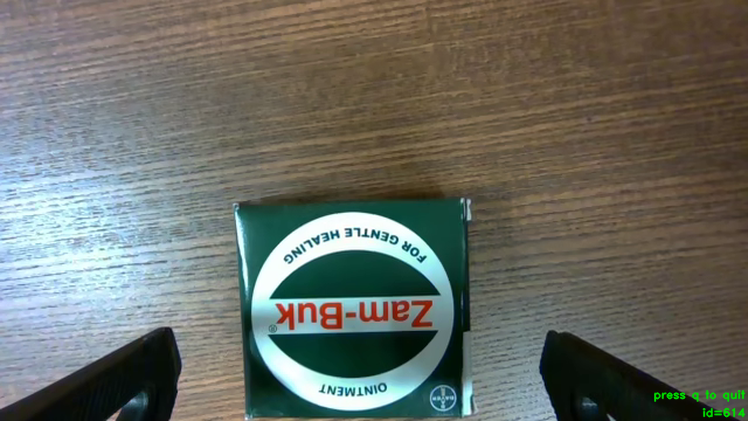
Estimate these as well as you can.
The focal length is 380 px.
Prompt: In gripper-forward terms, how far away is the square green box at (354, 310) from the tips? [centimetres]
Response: 1.3 cm

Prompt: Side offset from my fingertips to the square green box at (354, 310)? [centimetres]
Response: 0.4 cm to the left

